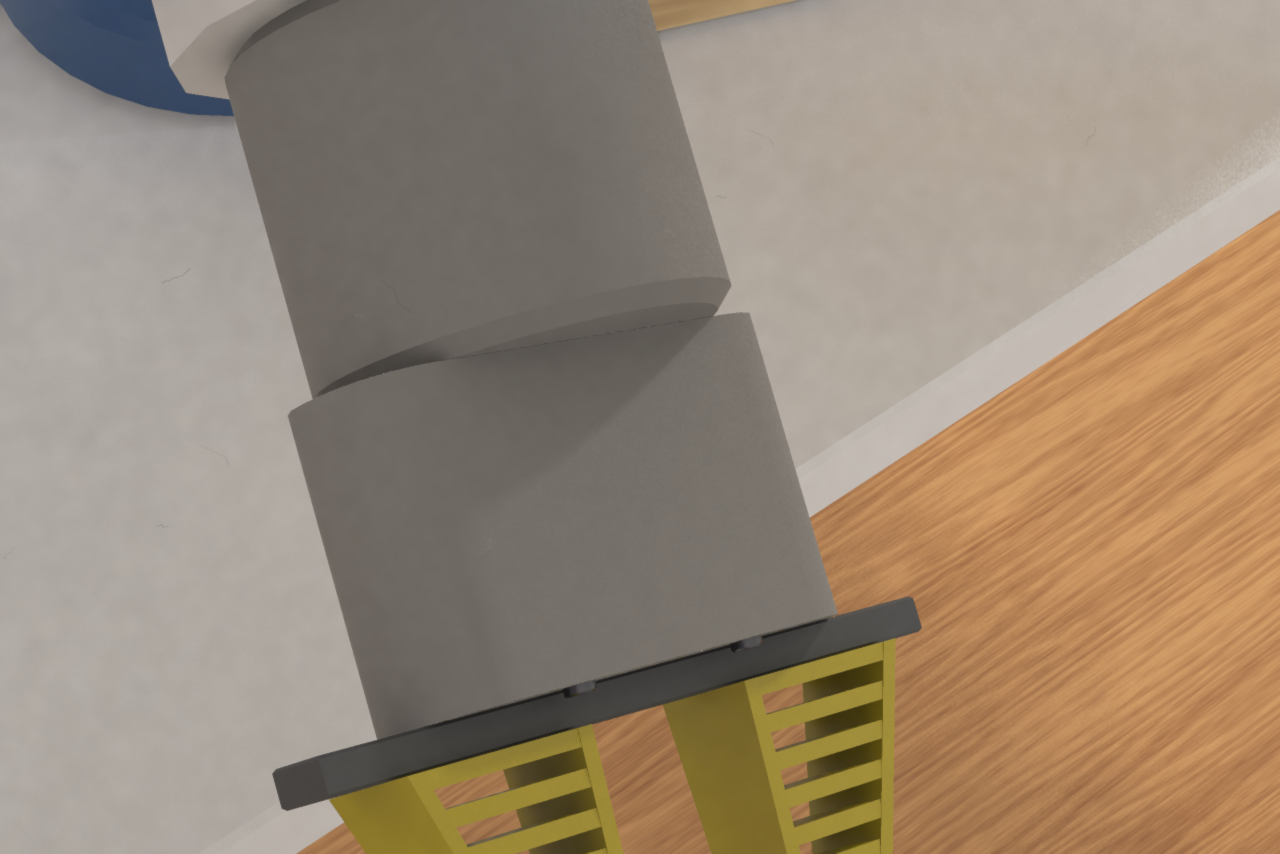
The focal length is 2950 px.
Checking point x=390, y=801 against point x=65, y=50, the one with less depth is point x=390, y=801.
Point x=882, y=751 and point x=496, y=458 are 3.4 inches apart.
Measured point to point, point x=390, y=801 and point x=154, y=25 are 16.2 inches apart.
Between point x=115, y=34 and point x=329, y=401, the one that lies farther from the camera is point x=115, y=34.
Of point x=154, y=25 and point x=496, y=458, the camera is farther from point x=154, y=25.
